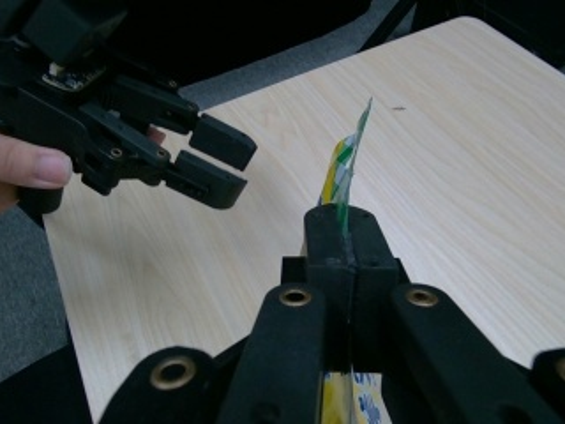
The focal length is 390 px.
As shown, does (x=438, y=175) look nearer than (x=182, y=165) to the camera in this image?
No

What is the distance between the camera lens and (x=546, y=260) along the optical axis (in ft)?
1.05

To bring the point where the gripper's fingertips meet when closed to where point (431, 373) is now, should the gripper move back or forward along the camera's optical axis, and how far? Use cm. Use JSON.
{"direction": "back", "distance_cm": 5.7}

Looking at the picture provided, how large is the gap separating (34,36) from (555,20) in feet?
5.16

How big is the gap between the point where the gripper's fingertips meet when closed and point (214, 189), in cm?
11.2

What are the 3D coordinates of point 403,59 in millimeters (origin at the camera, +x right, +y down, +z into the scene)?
(153, -194, 477)

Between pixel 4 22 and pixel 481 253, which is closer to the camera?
pixel 4 22

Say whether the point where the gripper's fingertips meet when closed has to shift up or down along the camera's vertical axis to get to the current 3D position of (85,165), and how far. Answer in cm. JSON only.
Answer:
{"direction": "up", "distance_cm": 2.9}

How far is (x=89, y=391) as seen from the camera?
0.925ft

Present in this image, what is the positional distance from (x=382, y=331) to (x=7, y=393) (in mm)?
422

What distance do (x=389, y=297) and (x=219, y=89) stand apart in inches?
52.07

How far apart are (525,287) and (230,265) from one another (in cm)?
24.8

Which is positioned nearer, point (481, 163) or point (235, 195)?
point (235, 195)

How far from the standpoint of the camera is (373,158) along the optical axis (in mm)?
390

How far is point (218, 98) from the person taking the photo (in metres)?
1.28

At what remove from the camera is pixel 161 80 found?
0.803ft

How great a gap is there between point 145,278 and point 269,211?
12.1 cm

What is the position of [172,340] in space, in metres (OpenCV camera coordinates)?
(-0.084, 0.098, 0.299)

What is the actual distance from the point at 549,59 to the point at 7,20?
1.61m

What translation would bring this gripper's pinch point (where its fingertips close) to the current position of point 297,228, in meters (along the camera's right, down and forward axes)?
(-0.001, 0.009, 0.237)

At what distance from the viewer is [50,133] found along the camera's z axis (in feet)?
0.60

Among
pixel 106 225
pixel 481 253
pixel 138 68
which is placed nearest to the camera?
pixel 138 68

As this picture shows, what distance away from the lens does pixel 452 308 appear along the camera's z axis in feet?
0.22

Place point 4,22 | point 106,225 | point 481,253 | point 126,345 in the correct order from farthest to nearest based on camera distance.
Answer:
1. point 106,225
2. point 481,253
3. point 126,345
4. point 4,22

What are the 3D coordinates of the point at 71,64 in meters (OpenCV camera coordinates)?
(-0.106, -0.074, 0.197)

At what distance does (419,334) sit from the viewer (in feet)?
0.20

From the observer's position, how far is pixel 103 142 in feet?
0.61
